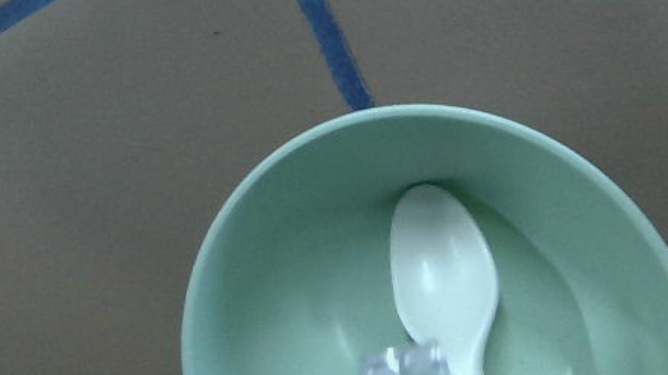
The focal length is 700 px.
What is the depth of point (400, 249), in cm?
22.4
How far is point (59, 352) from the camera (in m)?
0.273
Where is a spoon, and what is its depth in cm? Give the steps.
Pixel: (444, 274)
Opposite edges: (401, 320), (492, 320)
Size in the image = 492 - 401 = 91 px
Physical size ≈ 2.8 cm
Depth = focal length · physical size / size in the image = 700 · 2.8 / 91 = 21.5 cm
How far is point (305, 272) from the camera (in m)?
0.222
